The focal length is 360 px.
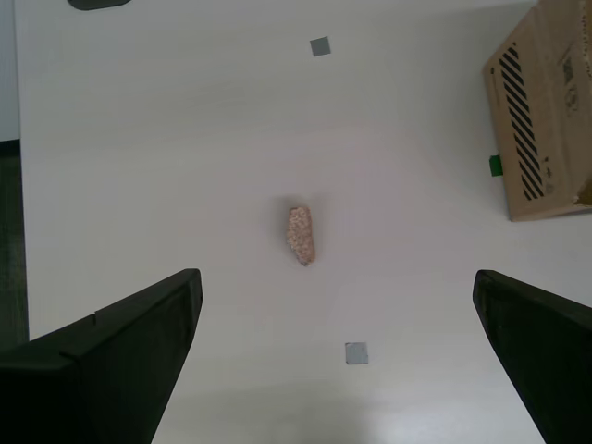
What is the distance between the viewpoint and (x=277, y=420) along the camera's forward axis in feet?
1.362

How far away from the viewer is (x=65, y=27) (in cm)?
48.0

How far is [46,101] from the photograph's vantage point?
471 millimetres

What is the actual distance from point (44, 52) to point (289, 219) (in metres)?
0.398

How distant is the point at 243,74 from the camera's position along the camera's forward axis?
46.1cm

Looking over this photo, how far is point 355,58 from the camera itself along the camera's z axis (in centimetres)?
45.7

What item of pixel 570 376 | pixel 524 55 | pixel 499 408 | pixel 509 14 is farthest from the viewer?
pixel 509 14

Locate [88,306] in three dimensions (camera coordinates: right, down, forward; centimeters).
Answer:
(-25.9, 9.9, 43.8)

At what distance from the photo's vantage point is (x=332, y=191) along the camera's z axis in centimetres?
44.0

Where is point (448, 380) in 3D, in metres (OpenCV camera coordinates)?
(0.167, 0.178, 0.411)

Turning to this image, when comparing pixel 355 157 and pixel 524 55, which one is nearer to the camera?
pixel 524 55

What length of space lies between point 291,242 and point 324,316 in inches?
3.76

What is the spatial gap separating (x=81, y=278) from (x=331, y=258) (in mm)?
305

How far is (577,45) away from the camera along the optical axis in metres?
0.288

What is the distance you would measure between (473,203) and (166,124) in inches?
15.38

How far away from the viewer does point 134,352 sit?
0.071m

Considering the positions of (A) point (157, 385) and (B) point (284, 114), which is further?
(B) point (284, 114)

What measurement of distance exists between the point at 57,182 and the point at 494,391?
0.582m

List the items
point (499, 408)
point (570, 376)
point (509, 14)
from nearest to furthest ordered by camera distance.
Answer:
point (570, 376), point (499, 408), point (509, 14)

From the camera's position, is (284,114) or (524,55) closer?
(524,55)

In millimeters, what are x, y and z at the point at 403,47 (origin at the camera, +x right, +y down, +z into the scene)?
(129, -224, 456)

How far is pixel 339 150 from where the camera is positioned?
1.461 ft

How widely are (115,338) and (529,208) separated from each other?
424 millimetres
